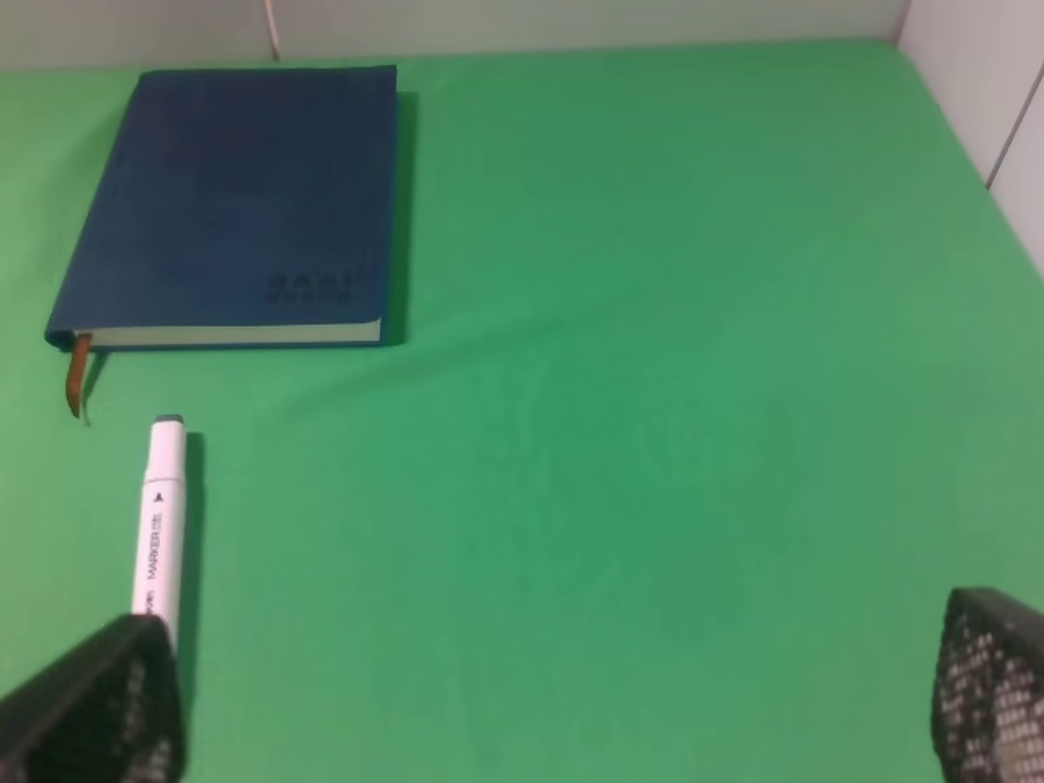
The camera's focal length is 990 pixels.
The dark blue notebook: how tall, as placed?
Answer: It stands 1.8 cm high.
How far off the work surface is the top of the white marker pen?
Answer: Its top is 1.7 cm up.
